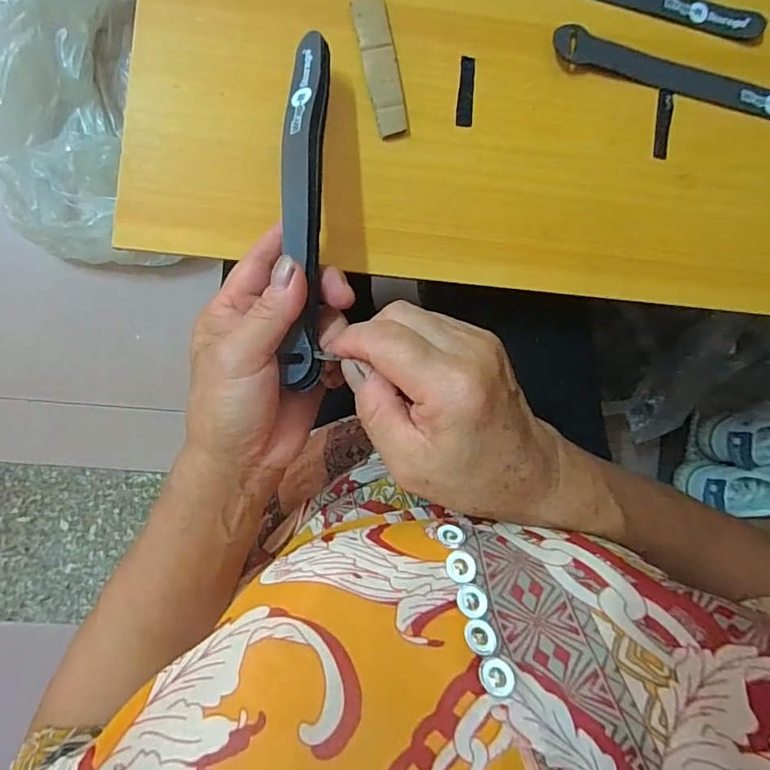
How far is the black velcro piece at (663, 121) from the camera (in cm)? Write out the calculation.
Opposite edges: (667, 90), (660, 160)
True span ~ 4.5 cm
Span in the image = sqrt((667 - 660)**2 + (160 - 90)**2) = 70 px
Focal length ~ 490 px
Depth = focal length * true span / span in the image = 490 * 4.5 / 70 = 31.5 cm
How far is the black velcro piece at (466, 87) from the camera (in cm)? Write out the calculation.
Opposite edges: (467, 56), (463, 128)
True span ~ 4.6 cm
Span in the image = sqrt((467 - 463)**2 + (128 - 56)**2) = 72 px
Depth = focal length * true span / span in the image = 490 * 4.6 / 72 = 31.3 cm
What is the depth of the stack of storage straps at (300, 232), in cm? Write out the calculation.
Opposite edges: (307, 32), (300, 392)
True span ~ 18.9 cm
Span in the image = sqrt((307 - 300)**2 + (392 - 32)**2) = 360 px
Depth = focal length * true span / span in the image = 490 * 18.9 / 360 = 25.7 cm
